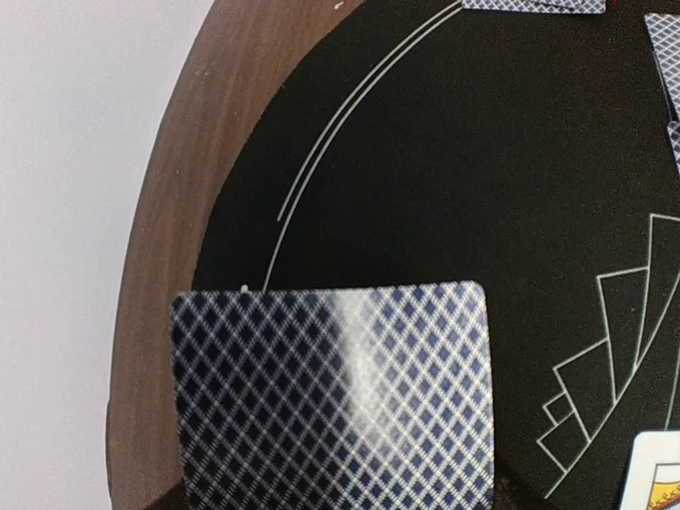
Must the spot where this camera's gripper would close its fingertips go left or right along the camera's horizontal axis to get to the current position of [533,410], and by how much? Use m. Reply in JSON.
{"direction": "right", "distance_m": 0.051}

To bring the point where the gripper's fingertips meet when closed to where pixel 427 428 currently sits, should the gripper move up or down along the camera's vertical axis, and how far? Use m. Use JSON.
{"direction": "up", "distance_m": 0.022}

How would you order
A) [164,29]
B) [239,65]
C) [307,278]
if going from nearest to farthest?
1. [307,278]
2. [239,65]
3. [164,29]

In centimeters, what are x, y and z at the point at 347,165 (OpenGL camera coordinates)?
(-0.1, 3.9, -13.6)

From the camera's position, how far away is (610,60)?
8.9 cm

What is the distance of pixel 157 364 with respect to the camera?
0.595 ft

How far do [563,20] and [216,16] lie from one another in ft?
0.92

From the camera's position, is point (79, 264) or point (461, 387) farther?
point (79, 264)

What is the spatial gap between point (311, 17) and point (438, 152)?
0.436ft

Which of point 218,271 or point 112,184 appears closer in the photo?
point 218,271

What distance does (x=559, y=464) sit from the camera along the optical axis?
7.9 centimetres

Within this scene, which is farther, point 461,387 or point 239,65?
point 239,65

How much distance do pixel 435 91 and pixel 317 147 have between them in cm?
5.4

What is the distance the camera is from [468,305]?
0.07 m

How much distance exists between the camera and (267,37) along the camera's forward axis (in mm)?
193

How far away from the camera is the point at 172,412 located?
0.17m

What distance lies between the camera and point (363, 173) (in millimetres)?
131

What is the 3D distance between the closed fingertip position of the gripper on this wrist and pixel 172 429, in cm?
12.7

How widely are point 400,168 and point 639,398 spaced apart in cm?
10.8

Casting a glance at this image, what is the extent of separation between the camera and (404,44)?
0.442ft

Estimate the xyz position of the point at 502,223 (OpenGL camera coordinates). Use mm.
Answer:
(47, 13, -102)

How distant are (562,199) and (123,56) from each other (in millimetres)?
306

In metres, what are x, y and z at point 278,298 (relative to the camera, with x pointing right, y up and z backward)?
(-0.012, -0.006, -0.062)

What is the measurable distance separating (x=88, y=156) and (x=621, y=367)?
1.013ft

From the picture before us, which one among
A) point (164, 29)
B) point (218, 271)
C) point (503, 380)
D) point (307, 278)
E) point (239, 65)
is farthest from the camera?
point (164, 29)

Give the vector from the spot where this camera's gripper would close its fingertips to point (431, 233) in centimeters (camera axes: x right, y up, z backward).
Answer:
(2.6, 6.4, -2.0)

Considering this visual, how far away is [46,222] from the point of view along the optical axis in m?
0.18
